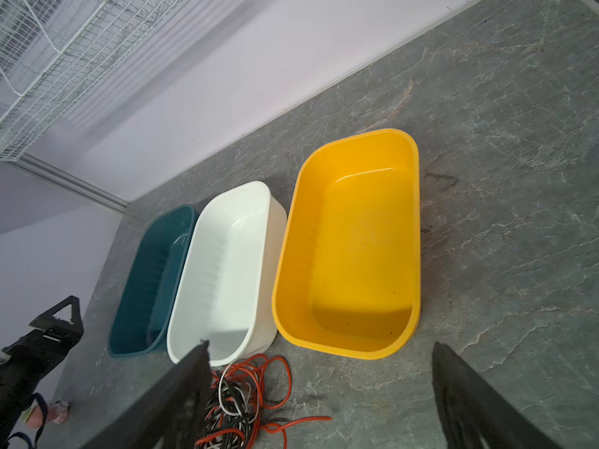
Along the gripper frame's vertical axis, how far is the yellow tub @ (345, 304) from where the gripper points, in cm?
15 cm down.
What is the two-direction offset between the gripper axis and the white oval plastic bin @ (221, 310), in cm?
16 cm left; 23 cm down.
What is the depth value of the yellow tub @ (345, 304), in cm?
Roughly 31 cm.
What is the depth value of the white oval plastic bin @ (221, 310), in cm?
Roughly 41 cm.
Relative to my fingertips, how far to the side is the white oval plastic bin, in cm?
16 cm left.
